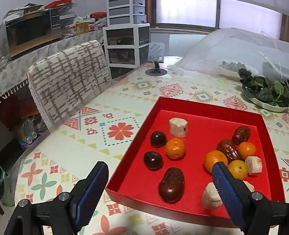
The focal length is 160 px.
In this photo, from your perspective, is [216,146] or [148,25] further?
[148,25]

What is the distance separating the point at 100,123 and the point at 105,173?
24.0cm

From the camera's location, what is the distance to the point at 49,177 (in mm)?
219

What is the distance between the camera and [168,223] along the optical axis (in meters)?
0.160

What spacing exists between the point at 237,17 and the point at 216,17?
0.697ft

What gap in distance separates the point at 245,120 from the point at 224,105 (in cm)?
8.6

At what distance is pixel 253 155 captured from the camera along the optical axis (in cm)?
20.1

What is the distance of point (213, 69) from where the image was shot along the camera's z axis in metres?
0.503

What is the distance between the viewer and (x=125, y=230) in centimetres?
15.6

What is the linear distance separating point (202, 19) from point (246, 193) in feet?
5.526

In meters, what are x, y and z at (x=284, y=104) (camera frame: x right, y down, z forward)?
(0.390, -0.039, 0.314)

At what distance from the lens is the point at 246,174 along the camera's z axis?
178mm

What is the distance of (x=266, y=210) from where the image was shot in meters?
0.049

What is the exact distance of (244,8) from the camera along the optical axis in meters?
1.016

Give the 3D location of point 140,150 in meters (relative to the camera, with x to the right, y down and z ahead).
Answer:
(-0.008, 0.055, 0.258)

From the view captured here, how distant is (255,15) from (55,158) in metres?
1.778

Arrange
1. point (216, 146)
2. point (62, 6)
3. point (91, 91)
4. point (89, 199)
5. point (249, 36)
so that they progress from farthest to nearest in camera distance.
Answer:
point (62, 6) → point (91, 91) → point (249, 36) → point (216, 146) → point (89, 199)

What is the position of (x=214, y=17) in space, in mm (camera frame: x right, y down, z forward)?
(662, -1000, 1215)

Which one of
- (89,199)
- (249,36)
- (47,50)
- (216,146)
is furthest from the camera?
(47,50)

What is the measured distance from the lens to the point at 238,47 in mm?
473

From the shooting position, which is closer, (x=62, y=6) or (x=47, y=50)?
(x=47, y=50)

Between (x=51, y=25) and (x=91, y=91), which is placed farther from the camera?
(x=51, y=25)

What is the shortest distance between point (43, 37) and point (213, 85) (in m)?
1.212
